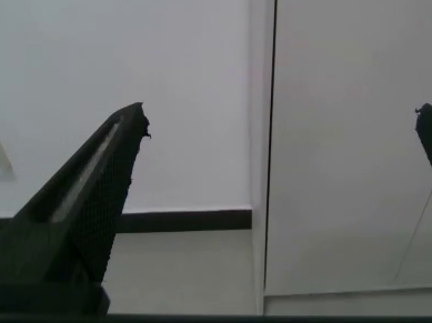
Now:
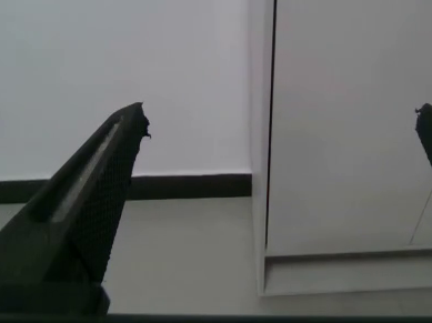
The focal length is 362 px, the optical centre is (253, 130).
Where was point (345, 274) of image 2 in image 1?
[335, 304]
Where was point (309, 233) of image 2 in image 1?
[302, 276]
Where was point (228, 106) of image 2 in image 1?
[230, 152]
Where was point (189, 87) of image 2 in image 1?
[195, 137]
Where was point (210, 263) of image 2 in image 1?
[213, 293]
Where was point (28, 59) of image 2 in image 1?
[50, 114]
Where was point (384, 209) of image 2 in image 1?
[368, 256]
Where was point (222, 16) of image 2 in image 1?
[226, 78]
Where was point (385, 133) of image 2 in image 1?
[367, 201]
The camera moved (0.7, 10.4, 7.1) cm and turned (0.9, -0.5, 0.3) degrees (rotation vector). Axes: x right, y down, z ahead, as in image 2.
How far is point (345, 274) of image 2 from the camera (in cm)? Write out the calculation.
Same point in image 1: (335, 304)
Lens distortion: small
Without the rotation = (335, 304) rotated by (-0.9, 0.5, -0.3) degrees = (340, 311)
Shift in y = 311 − 274 = 37 px
Pixels from centre = 311 − 130 = 181 px
Depth = (focal length × move down − pixels from centre × move ahead) / shift = (362 × 10.4 − 181 × 7.1) / 37 = (3764.8 − 1285.1) / 37 = 2479.7 / 37 = 67.0 cm
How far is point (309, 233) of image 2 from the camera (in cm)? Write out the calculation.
Same point in image 1: (302, 276)
Lens distortion: small
Without the rotation = (302, 276) rotated by (-0.9, 0.5, -0.3) degrees = (306, 283)
Shift in y = 283 − 233 = 50 px
Pixels from centre = 283 − 130 = 153 px
Depth = (focal length × move down − pixels from centre × move ahead) / shift = (362 × 10.4 − 153 × 7.1) / 50 = (3764.8 − 1086.3) / 50 = 2678.5 / 50 = 53.6 cm
